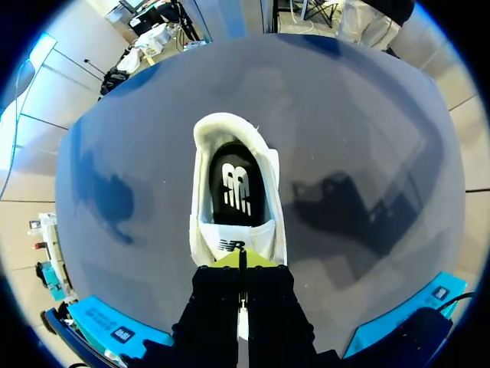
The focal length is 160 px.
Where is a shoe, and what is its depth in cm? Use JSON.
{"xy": [237, 210], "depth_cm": 17.5}
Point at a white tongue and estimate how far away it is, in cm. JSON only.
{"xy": [223, 239], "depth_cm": 12.5}
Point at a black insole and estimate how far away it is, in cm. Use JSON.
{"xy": [237, 189], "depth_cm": 17.7}
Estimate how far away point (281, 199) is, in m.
0.21
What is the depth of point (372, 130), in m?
0.20
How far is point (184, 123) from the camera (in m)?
0.24
